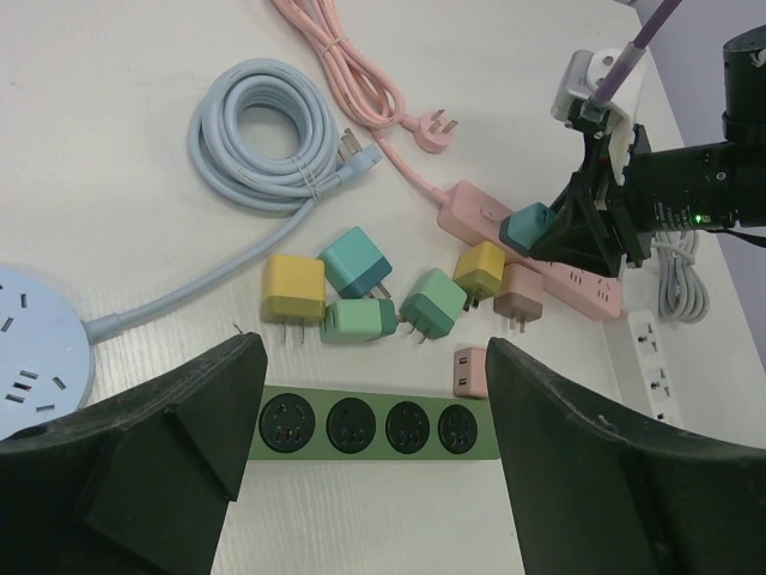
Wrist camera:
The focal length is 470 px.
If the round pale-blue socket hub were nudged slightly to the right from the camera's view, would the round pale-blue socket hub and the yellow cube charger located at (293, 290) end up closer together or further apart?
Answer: closer together
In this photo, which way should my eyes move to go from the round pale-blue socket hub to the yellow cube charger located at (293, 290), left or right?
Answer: right
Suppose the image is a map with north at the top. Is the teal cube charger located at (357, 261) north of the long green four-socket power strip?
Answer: yes
